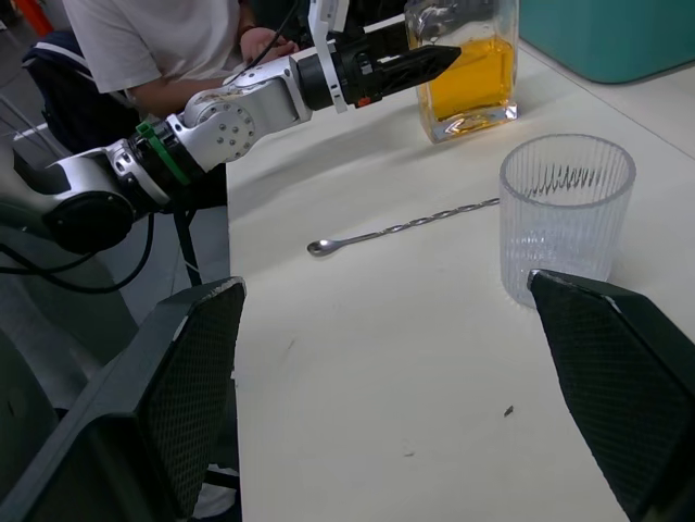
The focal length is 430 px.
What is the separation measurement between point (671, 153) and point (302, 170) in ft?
1.10

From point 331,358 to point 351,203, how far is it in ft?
0.53

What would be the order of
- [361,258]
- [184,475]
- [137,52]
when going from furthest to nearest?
[137,52]
[361,258]
[184,475]

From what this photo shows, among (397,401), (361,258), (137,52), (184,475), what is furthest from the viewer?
(137,52)

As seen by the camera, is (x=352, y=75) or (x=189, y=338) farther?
(x=352, y=75)

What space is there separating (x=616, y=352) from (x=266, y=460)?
23.6 centimetres

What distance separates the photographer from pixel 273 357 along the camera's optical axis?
1.004 ft

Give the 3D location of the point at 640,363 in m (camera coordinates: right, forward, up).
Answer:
(0.045, 0.066, -0.017)

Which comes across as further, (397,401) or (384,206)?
(384,206)

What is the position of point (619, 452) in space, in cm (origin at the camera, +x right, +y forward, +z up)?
(4.6, 7.2, -3.3)

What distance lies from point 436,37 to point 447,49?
2.6cm

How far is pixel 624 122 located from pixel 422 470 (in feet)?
1.16

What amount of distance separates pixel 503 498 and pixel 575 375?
166 millimetres

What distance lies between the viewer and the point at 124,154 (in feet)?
1.23

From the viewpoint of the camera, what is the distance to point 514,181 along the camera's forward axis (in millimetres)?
258

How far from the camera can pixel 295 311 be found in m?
0.33

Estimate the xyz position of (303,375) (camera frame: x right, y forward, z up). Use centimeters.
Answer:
(-3.1, 29.0, -8.0)

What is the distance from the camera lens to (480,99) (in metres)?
0.42

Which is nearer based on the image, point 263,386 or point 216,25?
point 263,386

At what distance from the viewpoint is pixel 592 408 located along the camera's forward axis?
79 millimetres

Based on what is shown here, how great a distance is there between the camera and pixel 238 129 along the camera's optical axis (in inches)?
15.03

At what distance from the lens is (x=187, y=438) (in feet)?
0.23

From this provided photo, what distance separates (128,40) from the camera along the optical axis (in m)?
0.86
